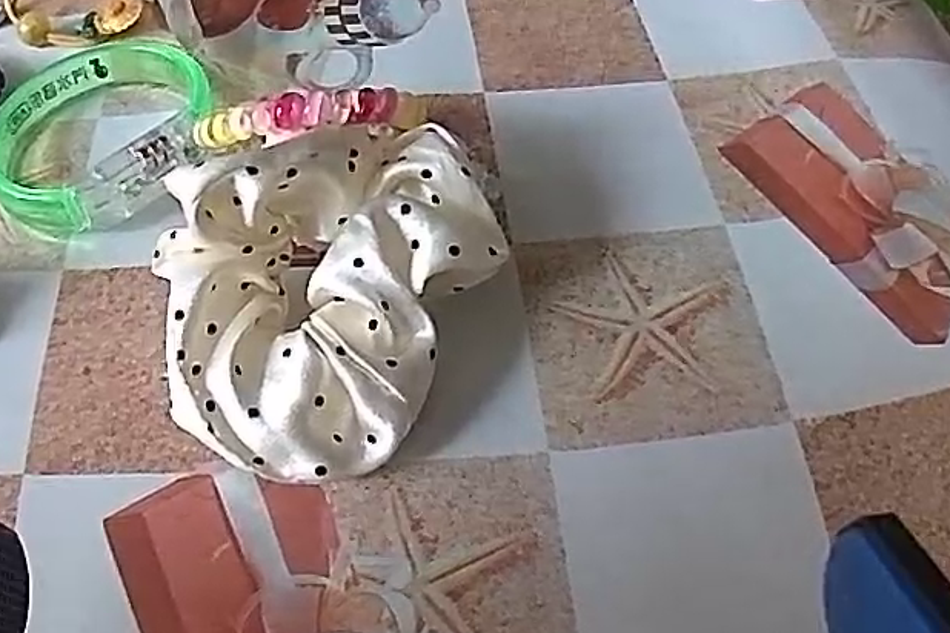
From the camera, how far is the scrunchie in millimeters? Return JSON.
=> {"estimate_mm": 213}
Could you tell me whether the scrunchie would fit into a gap 30 mm wide? Return JSON.
=> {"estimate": false}
